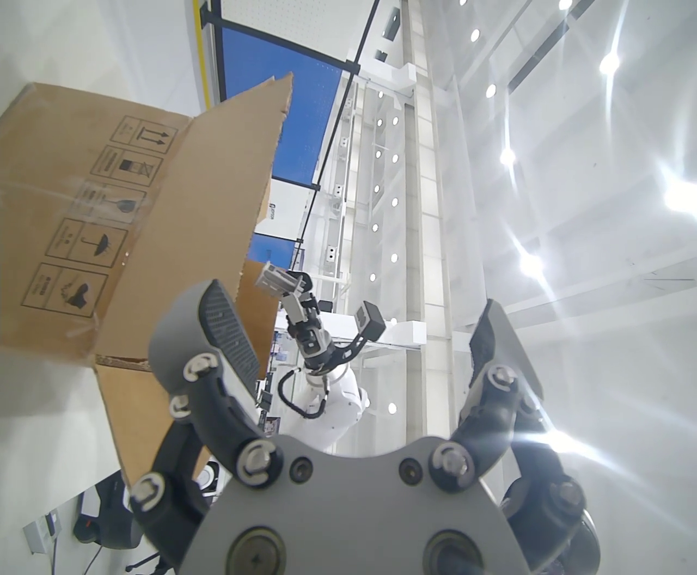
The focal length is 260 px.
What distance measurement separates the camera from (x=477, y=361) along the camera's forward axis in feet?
0.347

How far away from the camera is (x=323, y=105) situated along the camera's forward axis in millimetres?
2235

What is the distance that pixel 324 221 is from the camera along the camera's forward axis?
23.360ft

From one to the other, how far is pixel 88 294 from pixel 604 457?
4664 mm

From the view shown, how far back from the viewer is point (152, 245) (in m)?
0.183

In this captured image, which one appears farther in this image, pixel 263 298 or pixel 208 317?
pixel 263 298

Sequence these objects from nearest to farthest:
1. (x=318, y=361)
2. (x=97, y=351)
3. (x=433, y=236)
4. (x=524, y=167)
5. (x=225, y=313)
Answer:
1. (x=225, y=313)
2. (x=97, y=351)
3. (x=318, y=361)
4. (x=524, y=167)
5. (x=433, y=236)

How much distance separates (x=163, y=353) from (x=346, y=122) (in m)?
9.108

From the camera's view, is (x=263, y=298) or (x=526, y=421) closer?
(x=526, y=421)

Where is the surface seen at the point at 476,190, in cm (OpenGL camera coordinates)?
(240.2, 193.1, -514.4)

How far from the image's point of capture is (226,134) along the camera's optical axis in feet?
0.672

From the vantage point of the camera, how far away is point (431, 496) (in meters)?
0.053

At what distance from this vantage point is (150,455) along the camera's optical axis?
18.1 centimetres

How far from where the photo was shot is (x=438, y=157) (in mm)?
6093

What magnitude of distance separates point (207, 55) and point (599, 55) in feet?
16.136

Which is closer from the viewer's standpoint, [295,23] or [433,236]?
[295,23]

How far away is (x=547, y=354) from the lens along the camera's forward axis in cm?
371.5

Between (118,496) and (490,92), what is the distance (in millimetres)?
7280

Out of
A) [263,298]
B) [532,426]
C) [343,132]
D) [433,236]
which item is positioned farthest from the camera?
[343,132]

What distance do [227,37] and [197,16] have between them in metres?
0.249

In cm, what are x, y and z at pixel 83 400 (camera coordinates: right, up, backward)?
(-44.0, -18.2, -38.8)

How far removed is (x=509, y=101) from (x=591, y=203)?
262.1 cm

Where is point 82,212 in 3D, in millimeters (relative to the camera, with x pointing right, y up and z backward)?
(-211, 58, -187)
